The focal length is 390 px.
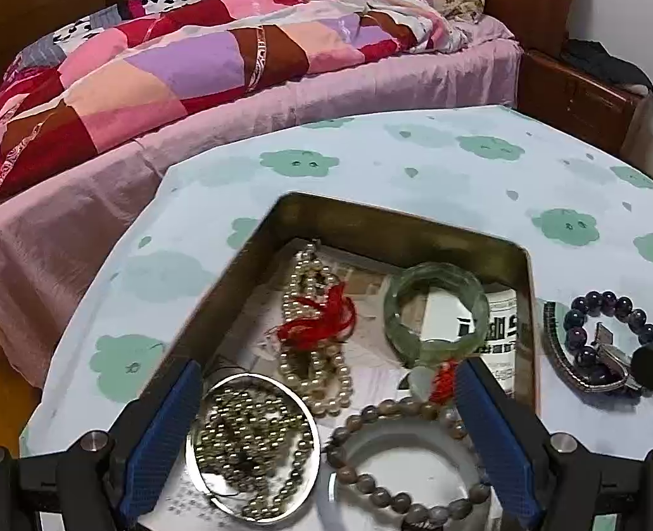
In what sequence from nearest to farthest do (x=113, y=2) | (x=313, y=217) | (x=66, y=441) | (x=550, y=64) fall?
(x=66, y=441) < (x=313, y=217) < (x=550, y=64) < (x=113, y=2)

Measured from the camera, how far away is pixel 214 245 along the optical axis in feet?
0.831

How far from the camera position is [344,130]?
0.367 metres

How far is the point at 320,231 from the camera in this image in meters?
0.245

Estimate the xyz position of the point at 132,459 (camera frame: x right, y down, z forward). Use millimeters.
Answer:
(-41, 41, 68)

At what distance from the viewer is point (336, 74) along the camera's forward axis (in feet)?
3.058

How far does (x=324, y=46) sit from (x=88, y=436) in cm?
106.1

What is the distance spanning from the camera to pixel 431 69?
3.505ft

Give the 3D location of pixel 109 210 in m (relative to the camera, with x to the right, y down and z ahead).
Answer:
(-0.418, -0.105, 0.666)

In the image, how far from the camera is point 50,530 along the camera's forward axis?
0.116 m

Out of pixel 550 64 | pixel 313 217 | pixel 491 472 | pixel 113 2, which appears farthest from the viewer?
pixel 113 2

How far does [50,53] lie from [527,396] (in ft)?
5.563

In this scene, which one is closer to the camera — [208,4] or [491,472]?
[491,472]

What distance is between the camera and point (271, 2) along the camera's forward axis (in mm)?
1054

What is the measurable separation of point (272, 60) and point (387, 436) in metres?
0.890

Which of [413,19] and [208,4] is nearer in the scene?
[208,4]

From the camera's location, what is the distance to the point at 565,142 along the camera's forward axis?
1.212 feet

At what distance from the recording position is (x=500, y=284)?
0.221 meters

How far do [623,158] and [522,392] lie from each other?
1.677 metres

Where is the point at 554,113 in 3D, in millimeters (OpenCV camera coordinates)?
(932, -615, 1310)

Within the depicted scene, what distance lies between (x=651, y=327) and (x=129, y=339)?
0.329 m

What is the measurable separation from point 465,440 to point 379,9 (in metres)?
1.440

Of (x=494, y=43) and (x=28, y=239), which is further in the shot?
(x=494, y=43)
